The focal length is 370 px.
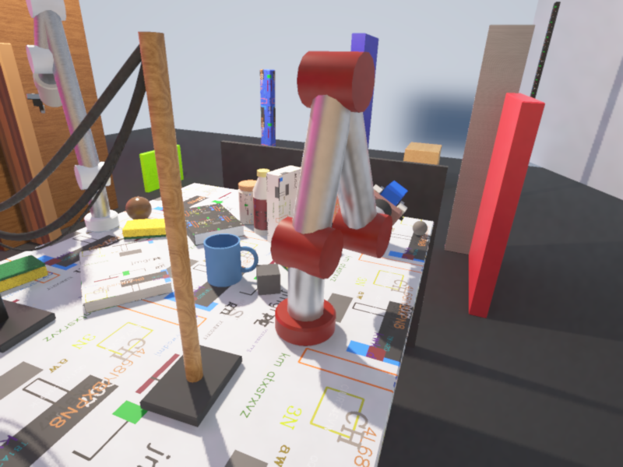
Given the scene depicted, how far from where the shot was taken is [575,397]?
132.0 cm

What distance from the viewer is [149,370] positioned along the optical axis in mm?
534

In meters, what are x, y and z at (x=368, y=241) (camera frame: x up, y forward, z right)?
(-0.014, 0.619, 0.095)

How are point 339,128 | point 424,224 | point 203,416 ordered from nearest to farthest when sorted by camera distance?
1. point 203,416
2. point 339,128
3. point 424,224

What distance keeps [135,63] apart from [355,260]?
2.025ft

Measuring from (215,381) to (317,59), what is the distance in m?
0.456

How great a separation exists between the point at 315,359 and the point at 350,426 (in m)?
0.123

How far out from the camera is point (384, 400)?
0.499 m

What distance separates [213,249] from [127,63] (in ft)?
1.323

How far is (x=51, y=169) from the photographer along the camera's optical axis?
1.431 feet

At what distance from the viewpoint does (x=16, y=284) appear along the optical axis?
71.4 cm

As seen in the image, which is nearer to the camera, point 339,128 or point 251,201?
point 339,128

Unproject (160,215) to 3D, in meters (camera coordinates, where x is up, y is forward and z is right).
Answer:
(0.053, 1.074, -0.438)

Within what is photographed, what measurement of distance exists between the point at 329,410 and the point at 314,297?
0.162 meters

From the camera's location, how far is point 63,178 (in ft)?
7.913

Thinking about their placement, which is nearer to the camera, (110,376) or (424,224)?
(110,376)

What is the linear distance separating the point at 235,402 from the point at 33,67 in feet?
2.874

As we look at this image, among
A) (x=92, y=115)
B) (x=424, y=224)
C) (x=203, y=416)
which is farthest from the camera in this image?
(x=424, y=224)

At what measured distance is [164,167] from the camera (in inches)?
14.88

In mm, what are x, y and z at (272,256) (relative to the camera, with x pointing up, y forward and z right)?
(-35, 565, -59)

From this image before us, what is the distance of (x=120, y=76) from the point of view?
36.0 centimetres

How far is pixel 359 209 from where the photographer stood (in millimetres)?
606
